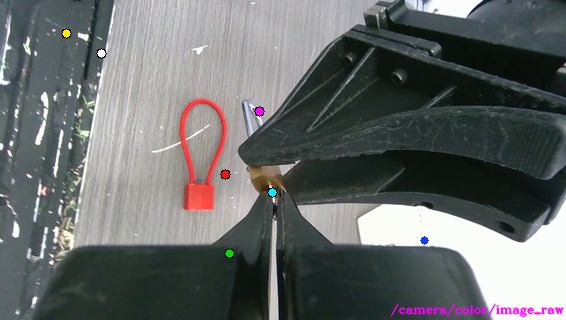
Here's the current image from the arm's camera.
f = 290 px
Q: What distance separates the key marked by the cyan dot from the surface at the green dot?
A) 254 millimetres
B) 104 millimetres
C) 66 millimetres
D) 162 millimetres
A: B
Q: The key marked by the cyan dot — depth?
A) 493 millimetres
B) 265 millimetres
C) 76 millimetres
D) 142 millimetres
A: D
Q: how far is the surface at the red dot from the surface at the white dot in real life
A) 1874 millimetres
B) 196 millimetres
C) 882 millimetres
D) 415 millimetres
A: B
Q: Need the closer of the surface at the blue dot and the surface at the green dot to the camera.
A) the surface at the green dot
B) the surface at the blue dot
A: A
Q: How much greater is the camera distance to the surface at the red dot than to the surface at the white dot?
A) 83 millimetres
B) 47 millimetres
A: A
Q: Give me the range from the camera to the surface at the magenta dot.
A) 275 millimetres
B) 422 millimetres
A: B
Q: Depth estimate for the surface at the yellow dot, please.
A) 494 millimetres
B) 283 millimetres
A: B
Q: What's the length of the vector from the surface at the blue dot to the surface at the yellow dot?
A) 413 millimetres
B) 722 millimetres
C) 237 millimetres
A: B
